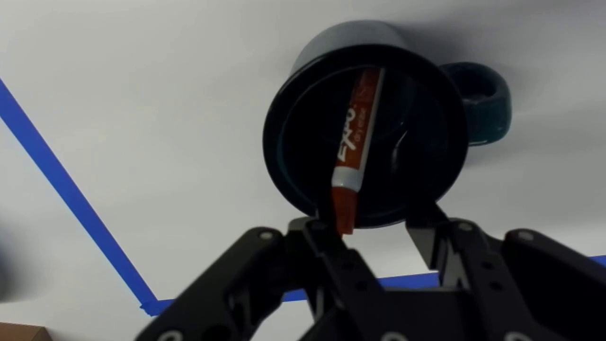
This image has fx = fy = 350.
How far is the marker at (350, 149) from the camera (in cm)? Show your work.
Physical size ≈ 1.7 cm
Endpoints: (339, 147), (368, 153)
Size in the image = √((368 - 339)² + (153 - 147)²) = 30 px
Depth = focal length · physical size / size in the image = 350 · 1.7 / 30 = 19.8 cm
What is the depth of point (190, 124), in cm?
28.0
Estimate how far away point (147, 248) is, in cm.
36.7
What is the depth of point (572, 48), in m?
0.23
